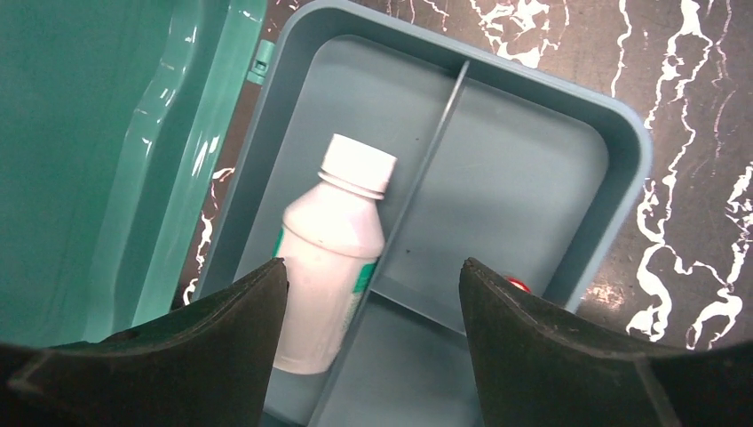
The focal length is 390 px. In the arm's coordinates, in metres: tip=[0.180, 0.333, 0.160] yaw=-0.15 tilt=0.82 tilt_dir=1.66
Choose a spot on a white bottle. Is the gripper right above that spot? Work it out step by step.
White bottle: pixel (330, 240)
Spot straight below the gripper: (376, 263)
Gap right in the picture: about -0.013 m
Gap up in the picture: about 0.012 m
Picture right, in the arm's axes = (cos(yaw), sin(yaw)) = (cos(-0.15), sin(-0.15)) = (0.989, -0.149)
Picture up, in the arm's axes = (-sin(yaw), cos(yaw)) = (0.149, 0.989)
Move = gap right * picture right + gap up * picture up = -0.013 * (0.989, -0.149) + 0.012 * (0.149, 0.989) = (-0.011, 0.014) m
New position = tip + move = (0.180, 0.333) + (-0.011, 0.014) = (0.169, 0.347) m
Length of the move = sqrt((-0.011)^2 + 0.014^2) = 0.018 m
Lined up (within 0.02 m)? 0.018 < 0.02, so yes
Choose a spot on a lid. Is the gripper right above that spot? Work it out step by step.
Lid: pixel (356, 164)
Spot straight below the gripper: (376, 263)
Gap right in the picture: about -0.006 m
Gap up in the picture: about 0.040 m
Picture right, in the arm's axes = (cos(yaw), sin(yaw)) = (cos(-0.15), sin(-0.15)) = (0.989, -0.149)
Picture up, in the arm's axes = (-sin(yaw), cos(yaw)) = (0.149, 0.989)
Move = gap right * picture right + gap up * picture up = -0.006 * (0.989, -0.149) + 0.040 * (0.149, 0.989) = (0.000, 0.040) m
New position = tip + move = (0.180, 0.333) + (0.000, 0.040) = (0.180, 0.373) m
Length of the move = sqrt(0.000^2 + 0.040^2) = 0.040 m
Lined up (within 0.02 m)? 0.040 >= 0.02, so no
